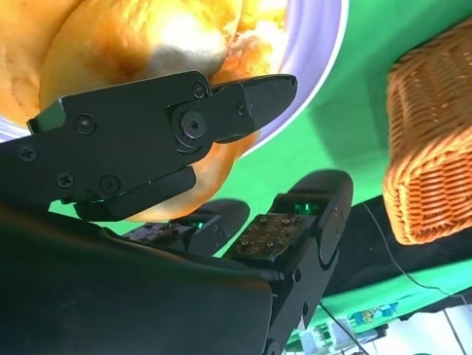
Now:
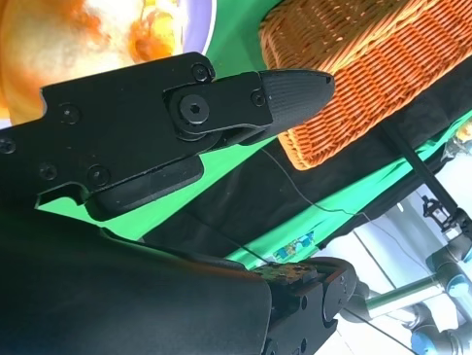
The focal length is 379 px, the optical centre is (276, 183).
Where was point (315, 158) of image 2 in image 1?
[424, 233]
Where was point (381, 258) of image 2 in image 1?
[470, 349]
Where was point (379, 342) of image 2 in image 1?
out of view
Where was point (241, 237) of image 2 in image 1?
hidden
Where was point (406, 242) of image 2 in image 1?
out of view
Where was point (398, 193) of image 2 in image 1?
out of view
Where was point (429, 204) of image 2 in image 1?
out of view
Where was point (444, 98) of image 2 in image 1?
out of view
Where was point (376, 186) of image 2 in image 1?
out of view
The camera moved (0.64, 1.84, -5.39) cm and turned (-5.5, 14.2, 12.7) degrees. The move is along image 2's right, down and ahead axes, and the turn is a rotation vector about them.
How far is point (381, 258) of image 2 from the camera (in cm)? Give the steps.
In image 1: (470, 349)
Lens distortion: small
With the camera's turn undone = (470, 349) rotated by (5.5, -14.2, -12.7) degrees = (383, 263)
Shift in y = 263 - 258 = 5 px, too small to triangulate
Depth ~ 179.8 cm
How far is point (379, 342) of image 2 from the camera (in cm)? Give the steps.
In image 1: out of view, so can't triangulate
Depth ~ 175.5 cm
